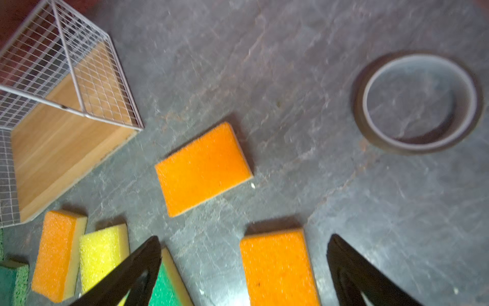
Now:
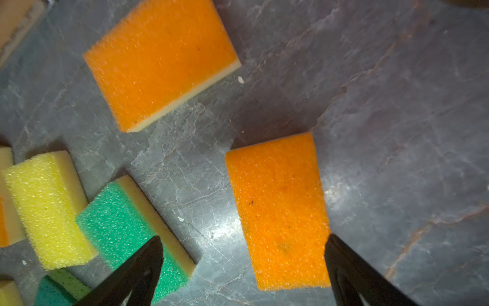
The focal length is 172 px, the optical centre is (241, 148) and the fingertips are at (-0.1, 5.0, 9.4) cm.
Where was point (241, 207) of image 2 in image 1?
[250, 287]
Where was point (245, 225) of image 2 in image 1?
[253, 304]
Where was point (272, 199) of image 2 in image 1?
[274, 283]
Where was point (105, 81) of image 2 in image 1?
[165, 183]
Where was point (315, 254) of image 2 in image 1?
out of view
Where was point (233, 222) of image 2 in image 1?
[244, 300]
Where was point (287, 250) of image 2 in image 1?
out of view
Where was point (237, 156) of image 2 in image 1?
[248, 244]
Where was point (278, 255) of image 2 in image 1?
out of view
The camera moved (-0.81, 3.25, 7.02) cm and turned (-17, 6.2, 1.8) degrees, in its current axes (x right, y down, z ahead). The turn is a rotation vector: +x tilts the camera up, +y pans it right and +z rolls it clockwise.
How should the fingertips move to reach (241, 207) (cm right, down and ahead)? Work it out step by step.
In image 1: (250, 287)
Lens distortion: small, but non-square pixels can throw off triangulation
Depth ≈ 13.8 cm
Right of the camera ≈ 0.0 cm
Down from the camera ≈ 4.4 cm
Offset = (right, down, depth) − fingertips = (0.0, 4.4, 13.8) − (-0.1, 5.0, 9.4) = (0.1, -0.6, 4.4) cm
Between the fingers? no
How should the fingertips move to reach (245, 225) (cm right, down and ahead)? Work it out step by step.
In image 1: (253, 304)
Lens distortion: small
Corrected for the turn = (253, 304) rotated by (17, -6.2, -1.8) degrees = (237, 229)
Parallax in x = 237 − 245 = -8 px, too small to triangulate
Depth ≈ 13.9 cm
Right of the camera ≈ 0.3 cm
Down from the camera ≈ 5.8 cm
Offset = (right, down, depth) − fingertips = (0.3, 5.8, 13.9) − (-0.1, 5.0, 9.4) = (0.4, 0.8, 4.5) cm
Between the fingers? no
